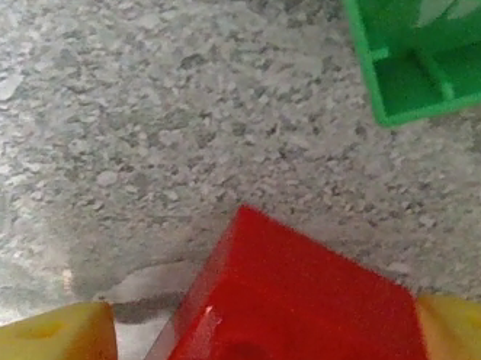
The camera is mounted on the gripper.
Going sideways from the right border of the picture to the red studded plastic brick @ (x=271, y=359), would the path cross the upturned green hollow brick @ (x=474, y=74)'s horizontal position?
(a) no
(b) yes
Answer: b
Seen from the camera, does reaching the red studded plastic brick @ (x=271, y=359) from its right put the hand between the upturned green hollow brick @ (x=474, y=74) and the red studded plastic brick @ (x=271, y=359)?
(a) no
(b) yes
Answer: b
